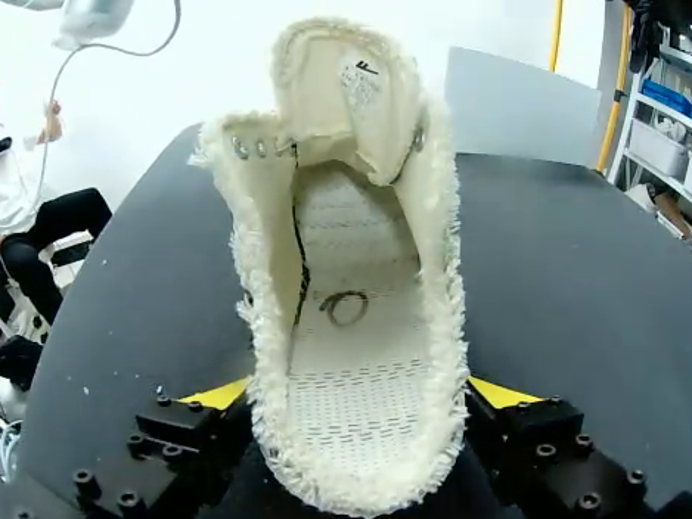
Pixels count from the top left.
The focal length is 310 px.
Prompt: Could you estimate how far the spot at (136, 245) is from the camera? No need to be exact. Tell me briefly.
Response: Roughly 22 cm.

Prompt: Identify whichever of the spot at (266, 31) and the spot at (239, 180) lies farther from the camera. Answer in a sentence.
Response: It would be the spot at (266, 31).

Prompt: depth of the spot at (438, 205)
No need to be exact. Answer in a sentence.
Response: The depth is 10 cm.

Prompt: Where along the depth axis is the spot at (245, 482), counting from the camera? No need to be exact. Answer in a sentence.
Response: The camera is 9 cm from the spot at (245, 482).

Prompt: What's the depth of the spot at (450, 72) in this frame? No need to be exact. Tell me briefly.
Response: Around 30 cm.

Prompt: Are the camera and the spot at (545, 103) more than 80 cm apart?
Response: No.

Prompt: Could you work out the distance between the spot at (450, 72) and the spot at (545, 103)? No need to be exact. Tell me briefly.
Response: Estimated: 16 cm.

